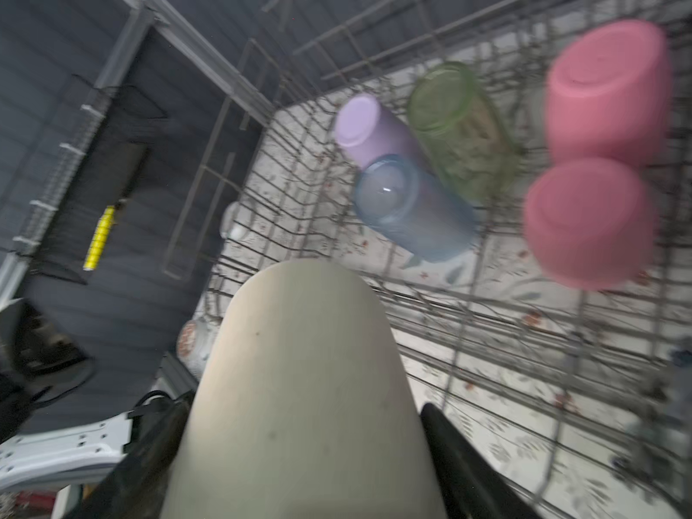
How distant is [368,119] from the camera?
0.33 metres

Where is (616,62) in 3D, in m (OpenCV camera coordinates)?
(0.184, -0.128, 0.228)

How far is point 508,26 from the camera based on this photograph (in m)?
0.47

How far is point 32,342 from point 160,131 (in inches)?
26.58

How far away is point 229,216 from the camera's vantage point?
735mm

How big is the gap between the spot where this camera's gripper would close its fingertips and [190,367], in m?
0.71

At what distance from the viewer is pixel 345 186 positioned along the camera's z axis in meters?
0.56

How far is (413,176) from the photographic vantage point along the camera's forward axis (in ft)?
0.85

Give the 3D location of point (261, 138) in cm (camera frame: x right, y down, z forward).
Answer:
(-27.6, -36.3, 89.4)

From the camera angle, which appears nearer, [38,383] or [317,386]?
[317,386]

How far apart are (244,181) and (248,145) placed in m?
0.11

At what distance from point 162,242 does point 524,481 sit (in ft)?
2.65

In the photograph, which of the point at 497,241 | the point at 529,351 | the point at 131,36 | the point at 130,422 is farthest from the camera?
the point at 131,36

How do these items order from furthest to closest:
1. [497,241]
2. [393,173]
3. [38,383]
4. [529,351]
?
1. [497,241]
2. [529,351]
3. [393,173]
4. [38,383]

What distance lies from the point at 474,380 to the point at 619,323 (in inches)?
5.26

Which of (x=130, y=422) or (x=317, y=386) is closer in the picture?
(x=317, y=386)

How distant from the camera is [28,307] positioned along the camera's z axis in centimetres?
17.6

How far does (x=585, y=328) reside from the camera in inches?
12.29

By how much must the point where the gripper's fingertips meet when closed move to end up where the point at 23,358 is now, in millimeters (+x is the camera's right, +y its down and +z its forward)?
(-180, 8, 56)

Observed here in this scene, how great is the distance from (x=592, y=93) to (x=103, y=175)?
2.634 feet

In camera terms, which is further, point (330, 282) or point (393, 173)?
point (393, 173)

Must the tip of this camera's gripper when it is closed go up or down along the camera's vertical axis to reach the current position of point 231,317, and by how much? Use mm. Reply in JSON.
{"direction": "up", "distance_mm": 29}

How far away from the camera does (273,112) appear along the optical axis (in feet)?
2.90

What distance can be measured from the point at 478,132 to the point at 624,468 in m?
0.27

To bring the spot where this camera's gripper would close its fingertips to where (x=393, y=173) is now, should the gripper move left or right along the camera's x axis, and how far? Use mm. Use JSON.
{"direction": "right", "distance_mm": 55}

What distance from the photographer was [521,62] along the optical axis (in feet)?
1.45

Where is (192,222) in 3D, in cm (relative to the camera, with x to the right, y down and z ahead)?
(-43.9, -9.8, 77.0)
